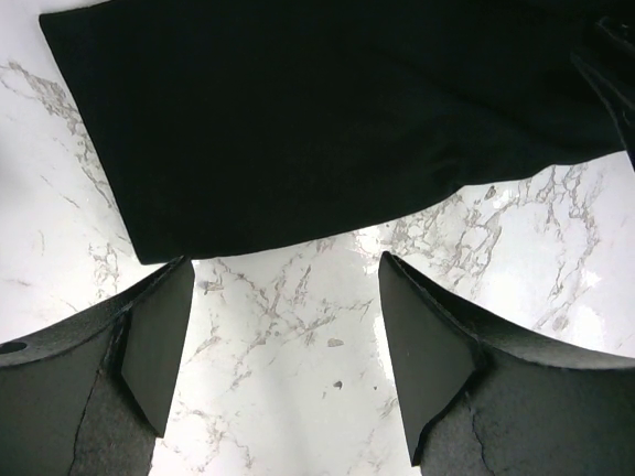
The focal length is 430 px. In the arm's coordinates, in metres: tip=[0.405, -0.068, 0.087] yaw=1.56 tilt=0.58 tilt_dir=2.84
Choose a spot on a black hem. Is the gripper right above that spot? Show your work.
Black hem: pixel (294, 136)
Going straight down, the gripper lands at: (259, 207)
Error right in the picture ≈ 0.018 m
Error up in the picture ≈ 0.034 m
Picture right, in the arm's axes = (cos(yaw), sin(yaw)) = (cos(1.56), sin(1.56)) = (0.011, 1.000)
Picture up, in the arm's axes = (-sin(yaw), cos(yaw)) = (-1.000, 0.011)
Move = error right × picture right + error up × picture up = 0.018 × (0.011, 1.000) + 0.034 × (-1.000, 0.011) = (-0.034, 0.018) m
Target = tip + move = (0.405, -0.068) + (-0.034, 0.018) = (0.371, -0.050) m
Distance to move = √((-0.034)² + 0.018²) = 0.038 m
Lined up (within 0.02 m)? 0.038 ≥ 0.02, so no
